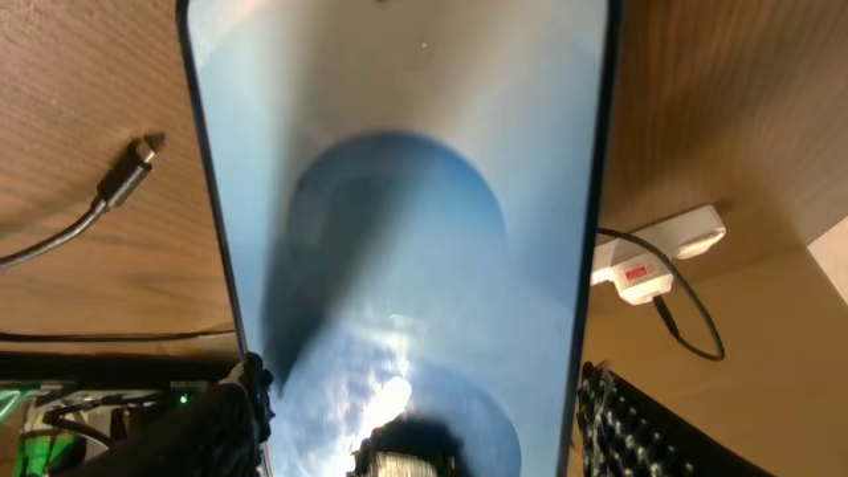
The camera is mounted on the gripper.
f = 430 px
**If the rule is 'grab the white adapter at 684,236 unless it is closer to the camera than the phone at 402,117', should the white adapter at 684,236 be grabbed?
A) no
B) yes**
B)

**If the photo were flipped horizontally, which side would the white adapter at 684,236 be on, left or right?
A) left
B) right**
A)

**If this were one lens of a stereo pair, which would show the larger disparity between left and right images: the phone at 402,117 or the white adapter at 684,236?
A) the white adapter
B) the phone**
B)

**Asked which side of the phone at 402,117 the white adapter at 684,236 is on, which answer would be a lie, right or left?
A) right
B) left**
B)

